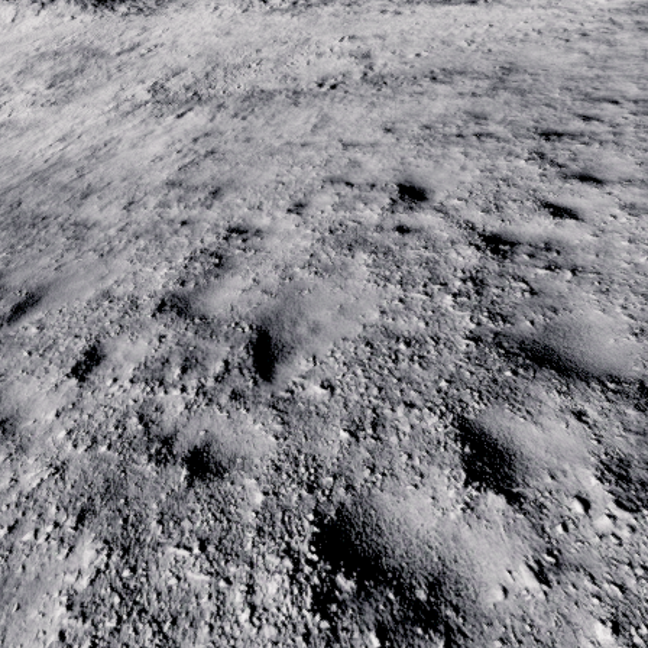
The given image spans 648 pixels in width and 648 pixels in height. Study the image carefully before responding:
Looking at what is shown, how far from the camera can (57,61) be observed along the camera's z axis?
38292 mm

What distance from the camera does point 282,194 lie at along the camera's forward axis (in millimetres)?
8495

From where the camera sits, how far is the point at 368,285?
517 cm

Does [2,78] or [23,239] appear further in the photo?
[2,78]

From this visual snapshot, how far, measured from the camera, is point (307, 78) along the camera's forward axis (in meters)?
17.5

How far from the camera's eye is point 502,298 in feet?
14.5

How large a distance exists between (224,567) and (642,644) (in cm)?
214

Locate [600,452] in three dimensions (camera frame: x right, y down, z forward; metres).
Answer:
(1.75, 0.81, 2.78)

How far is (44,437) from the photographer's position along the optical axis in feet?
13.7

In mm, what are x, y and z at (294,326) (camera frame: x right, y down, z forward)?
(-283, 23, 4786)

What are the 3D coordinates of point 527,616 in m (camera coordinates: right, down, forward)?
(0.98, 1.41, 2.15)

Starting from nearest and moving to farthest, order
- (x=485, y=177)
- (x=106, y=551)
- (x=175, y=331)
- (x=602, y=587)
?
1. (x=602, y=587)
2. (x=106, y=551)
3. (x=175, y=331)
4. (x=485, y=177)

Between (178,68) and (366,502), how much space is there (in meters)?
27.8

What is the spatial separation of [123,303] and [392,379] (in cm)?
395

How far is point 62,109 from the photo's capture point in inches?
960

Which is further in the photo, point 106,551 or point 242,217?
point 242,217

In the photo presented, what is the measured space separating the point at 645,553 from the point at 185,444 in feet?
10.1

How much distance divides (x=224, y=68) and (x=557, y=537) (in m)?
25.0

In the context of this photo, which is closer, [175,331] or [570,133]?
[175,331]

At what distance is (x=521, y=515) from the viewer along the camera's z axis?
8.42ft

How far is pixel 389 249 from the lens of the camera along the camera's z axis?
584cm

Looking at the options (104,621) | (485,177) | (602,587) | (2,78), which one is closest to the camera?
(602,587)

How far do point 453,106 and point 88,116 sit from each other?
1747 centimetres
